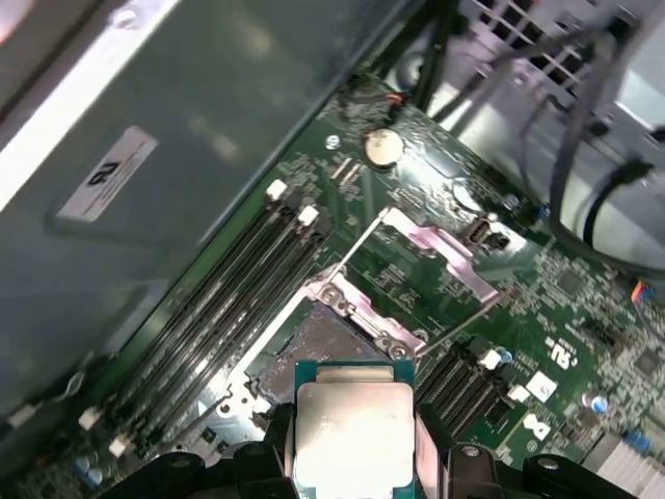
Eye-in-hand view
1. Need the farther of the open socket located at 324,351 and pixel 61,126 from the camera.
Farther: the open socket located at 324,351
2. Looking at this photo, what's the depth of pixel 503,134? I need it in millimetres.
Around 238 millimetres.
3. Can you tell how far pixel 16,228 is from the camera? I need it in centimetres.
Close to 9.5 centimetres.
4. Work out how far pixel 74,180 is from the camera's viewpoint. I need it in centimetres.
Around 10.0 centimetres.
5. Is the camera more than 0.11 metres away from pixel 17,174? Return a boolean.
False
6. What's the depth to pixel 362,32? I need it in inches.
I'd estimate 8.0 inches.
